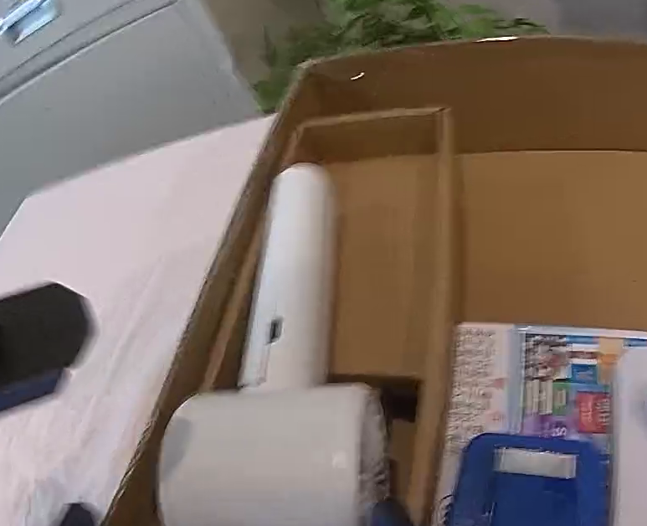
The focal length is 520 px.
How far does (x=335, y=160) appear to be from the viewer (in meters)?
0.285

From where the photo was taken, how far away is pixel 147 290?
356 mm

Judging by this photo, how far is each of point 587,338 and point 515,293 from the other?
0.160ft

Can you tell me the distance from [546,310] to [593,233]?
0.191ft

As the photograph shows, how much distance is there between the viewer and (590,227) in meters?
0.254

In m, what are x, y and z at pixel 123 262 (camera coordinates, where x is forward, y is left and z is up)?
(0.390, 0.158, 0.003)

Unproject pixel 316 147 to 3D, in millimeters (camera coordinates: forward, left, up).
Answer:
(283, 2, 64)

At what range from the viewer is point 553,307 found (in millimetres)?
231

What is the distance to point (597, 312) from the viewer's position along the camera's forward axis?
0.726 feet

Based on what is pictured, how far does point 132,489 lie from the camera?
15.5 cm

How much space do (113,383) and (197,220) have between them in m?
0.144

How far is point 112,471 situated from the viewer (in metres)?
0.261

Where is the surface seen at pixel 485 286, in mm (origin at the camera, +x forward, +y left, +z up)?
(248, -80, -9)

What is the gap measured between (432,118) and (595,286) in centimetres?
11.6

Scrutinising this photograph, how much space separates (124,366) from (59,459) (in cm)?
7.5

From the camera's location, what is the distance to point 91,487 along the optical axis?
256 millimetres

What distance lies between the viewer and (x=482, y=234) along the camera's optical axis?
0.889ft

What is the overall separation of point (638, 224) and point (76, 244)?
44.0 cm
